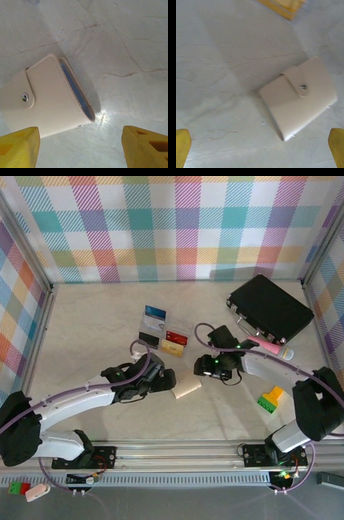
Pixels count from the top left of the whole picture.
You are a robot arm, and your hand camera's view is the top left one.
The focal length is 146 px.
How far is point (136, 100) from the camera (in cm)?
13.4
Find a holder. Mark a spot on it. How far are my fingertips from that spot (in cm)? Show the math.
Where the fingertips would meet: at (80, 134), depth ≈ 9.3 cm
Holder: at (44, 105), depth ≈ 14.8 cm
Forward = object depth - fingertip depth = 14.8 - 9.3 = 5.5 cm
Right of the fingertips ≈ -3.5 cm
Down from the fingertips ≈ -0.9 cm
Distance = sqrt(forward^2 + right^2 + down^2) = sqrt(5.5^2 + (-3.5)^2 + (-0.9)^2) = 6.6 cm
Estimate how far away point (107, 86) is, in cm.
14.2
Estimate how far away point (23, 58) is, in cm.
17.5
